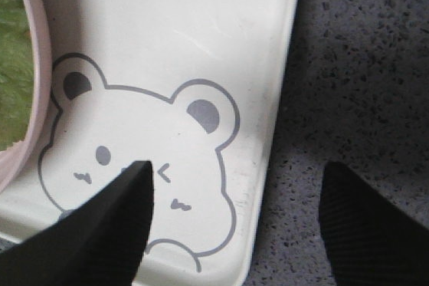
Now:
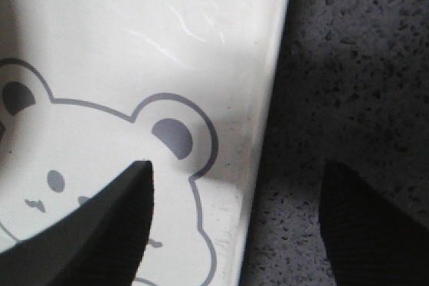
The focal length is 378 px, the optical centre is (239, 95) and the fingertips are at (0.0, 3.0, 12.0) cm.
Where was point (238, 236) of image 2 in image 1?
[255, 200]
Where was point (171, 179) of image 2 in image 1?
[201, 150]
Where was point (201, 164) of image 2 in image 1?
[226, 137]
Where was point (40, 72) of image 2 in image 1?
[97, 63]
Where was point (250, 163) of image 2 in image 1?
[266, 136]
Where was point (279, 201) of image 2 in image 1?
[288, 167]
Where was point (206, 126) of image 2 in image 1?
[231, 105]
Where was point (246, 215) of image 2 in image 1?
[261, 181]
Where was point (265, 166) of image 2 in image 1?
[277, 139]
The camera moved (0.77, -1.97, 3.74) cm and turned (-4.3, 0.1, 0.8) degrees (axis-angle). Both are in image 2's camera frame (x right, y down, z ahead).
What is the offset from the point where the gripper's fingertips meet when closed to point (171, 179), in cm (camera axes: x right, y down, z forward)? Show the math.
Match in image 1: (201, 150)
Lens distortion: small
Without the rotation = (201, 150) rotated by (4.3, -0.1, -0.8) degrees = (201, 122)
Disparity in y = 122 - 179 = -57 px
Pixels from centre = 122 - 95 = 27 px
Depth = (focal length * move down - pixels from centre * move ahead) / disparity = (378 * (-1.97) - 27 * 3.74) / (-57) = (-744.66 - 100.98) / (-57) = -845.64 / (-57) = 14.8 cm
Right of the camera = (x - centre x) * depth / focal length = (171 - 239) * 14.8 / 378 = -2.7 cm
Down from the camera = (y - centre y) * depth / focal length = (179 - 95) * 14.8 / 378 = 3.3 cm
Offset = (right, down, depth) - fingertips = (-2.7, 3.3, 14.8) - (0.0, 3.0, 12.0) = (-2.7, 0.3, 2.8) cm
Would closing now pinch that exact spot? no
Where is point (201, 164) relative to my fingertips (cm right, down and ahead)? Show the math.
Match in image 1: (226, 137)
Lens distortion: small
Without the rotation = (226, 137) rotated by (4.3, -0.1, -0.8) degrees = (226, 109)
Disparity in y = 109 - 164 = -55 px
Pixels from centre = 109 - 95 = 14 px
Depth = (focal length * move down - pixels from centre * move ahead) / disparity = (378 * (-1.97) - 14 * 3.74) / (-55) = (-744.66 - 52.36) / (-55) = -797.02 / (-55) = 14.5 cm
Right of the camera = (x - centre x) * depth / focal length = (201 - 239) * 14.5 / 378 = -1.5 cm
Down from the camera = (y - centre y) * depth / focal length = (164 - 95) * 14.5 / 378 = 2.6 cm
Offset = (right, down, depth) - fingertips = (-1.5, 2.6, 14.5) - (0.0, 3.0, 12.0) = (-1.5, -0.4, 2.5) cm
Would closing now pinch that exact spot? no
